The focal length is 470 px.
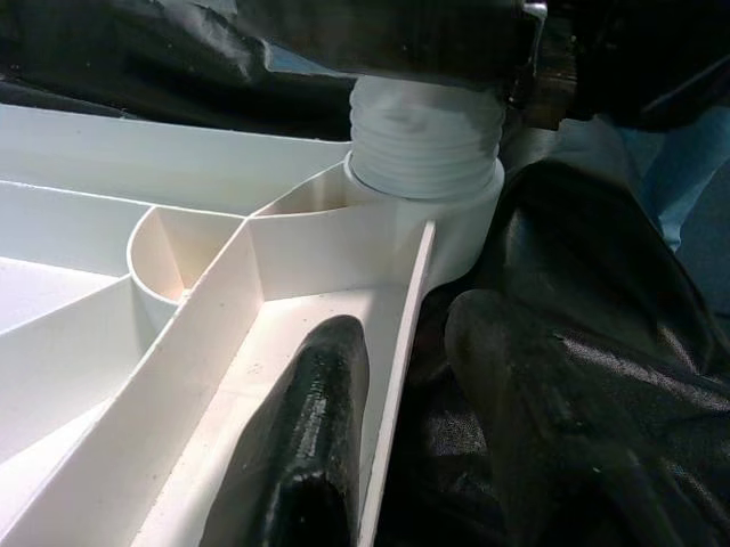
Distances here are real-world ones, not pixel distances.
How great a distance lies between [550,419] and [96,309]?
0.401 feet

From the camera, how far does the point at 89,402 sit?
0.450 feet

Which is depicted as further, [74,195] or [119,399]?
[74,195]

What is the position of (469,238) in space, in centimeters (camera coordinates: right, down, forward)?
(3.4, -1.2, 15.5)

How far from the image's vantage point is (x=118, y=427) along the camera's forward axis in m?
0.10

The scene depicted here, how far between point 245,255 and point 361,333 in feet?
0.25

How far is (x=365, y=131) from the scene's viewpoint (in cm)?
14.1

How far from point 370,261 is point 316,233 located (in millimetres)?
21

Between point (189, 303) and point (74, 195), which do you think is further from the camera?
point (74, 195)

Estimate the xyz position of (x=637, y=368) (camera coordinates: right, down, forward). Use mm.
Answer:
(70, 24, 119)

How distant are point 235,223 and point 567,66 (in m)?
0.10

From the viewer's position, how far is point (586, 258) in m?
0.16

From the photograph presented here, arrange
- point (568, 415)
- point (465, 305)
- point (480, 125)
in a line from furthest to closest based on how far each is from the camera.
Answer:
point (480, 125) → point (465, 305) → point (568, 415)

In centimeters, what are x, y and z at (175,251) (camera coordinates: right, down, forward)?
(-6.7, -0.9, 16.3)

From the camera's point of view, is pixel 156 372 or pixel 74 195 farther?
pixel 74 195

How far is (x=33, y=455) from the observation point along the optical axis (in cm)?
12.5

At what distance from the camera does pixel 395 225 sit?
0.494ft

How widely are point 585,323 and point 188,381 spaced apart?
11.4 centimetres

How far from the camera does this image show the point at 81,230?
6.85 inches

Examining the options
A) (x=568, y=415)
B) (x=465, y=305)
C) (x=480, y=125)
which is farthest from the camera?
(x=480, y=125)

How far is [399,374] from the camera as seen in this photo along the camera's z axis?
0.288 ft

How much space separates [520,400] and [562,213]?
124 millimetres

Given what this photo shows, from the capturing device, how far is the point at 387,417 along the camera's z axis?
80 mm
